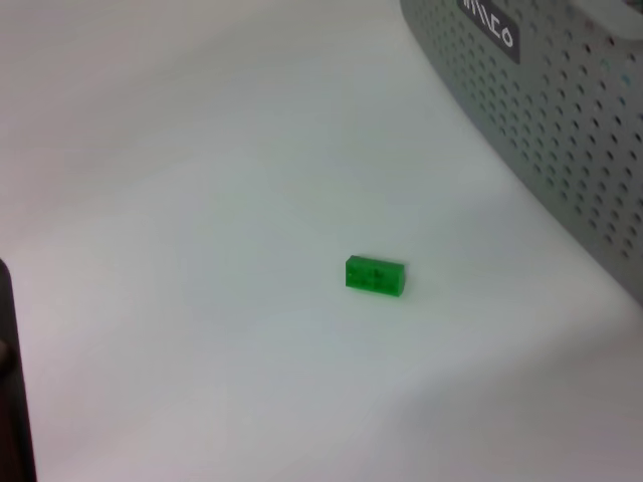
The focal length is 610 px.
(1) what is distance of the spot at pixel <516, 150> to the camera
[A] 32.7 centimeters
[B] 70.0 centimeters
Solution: [A] 32.7 centimeters
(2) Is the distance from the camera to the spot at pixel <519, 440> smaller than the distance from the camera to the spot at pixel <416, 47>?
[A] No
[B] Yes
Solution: [B] Yes
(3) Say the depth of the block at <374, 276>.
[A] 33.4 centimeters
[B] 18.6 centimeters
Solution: [A] 33.4 centimeters
